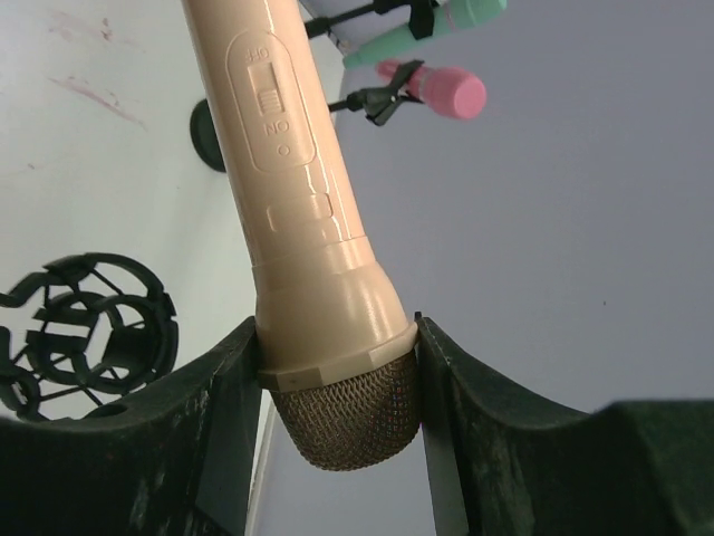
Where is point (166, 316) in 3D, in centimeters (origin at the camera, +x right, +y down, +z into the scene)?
(-11.6, 2.8, 26.2)

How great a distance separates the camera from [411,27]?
0.564 m

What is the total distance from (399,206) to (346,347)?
0.660m

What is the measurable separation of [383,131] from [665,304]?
0.544 meters

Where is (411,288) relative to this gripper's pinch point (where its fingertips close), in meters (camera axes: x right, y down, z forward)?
(0.087, 0.009, 0.550)

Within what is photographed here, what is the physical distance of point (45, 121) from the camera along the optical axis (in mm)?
463

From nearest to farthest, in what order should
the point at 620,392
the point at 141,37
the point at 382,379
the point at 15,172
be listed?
the point at 382,379 < the point at 15,172 < the point at 620,392 < the point at 141,37

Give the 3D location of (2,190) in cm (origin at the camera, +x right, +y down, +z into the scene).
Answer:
(-35.7, -8.0, 43.3)

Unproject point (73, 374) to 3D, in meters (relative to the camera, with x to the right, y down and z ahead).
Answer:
(-0.145, 0.053, 0.219)

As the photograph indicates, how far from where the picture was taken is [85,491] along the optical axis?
2.14 inches

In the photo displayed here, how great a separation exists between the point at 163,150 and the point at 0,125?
176 millimetres

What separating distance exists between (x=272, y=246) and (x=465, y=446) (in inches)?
2.77

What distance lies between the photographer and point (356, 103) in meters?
0.507

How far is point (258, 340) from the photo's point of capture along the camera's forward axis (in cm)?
12.8

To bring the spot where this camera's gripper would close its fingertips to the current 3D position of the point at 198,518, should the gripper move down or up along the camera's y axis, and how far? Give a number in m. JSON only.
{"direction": "down", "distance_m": 0.028}

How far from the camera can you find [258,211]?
120mm

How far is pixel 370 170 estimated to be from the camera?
81.7 cm

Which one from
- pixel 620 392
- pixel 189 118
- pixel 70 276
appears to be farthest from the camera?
pixel 189 118

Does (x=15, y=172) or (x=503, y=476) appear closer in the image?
(x=503, y=476)

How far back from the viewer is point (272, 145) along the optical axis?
0.388ft

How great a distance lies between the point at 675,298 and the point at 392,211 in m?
0.427

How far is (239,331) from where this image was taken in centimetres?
13.0

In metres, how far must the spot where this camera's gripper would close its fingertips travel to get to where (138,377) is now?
0.165

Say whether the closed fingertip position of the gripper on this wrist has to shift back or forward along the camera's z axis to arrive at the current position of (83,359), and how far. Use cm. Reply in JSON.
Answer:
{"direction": "forward", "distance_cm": 6.9}

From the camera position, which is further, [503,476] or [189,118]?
[189,118]

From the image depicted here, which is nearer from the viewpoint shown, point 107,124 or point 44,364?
point 44,364

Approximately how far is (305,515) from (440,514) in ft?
2.186
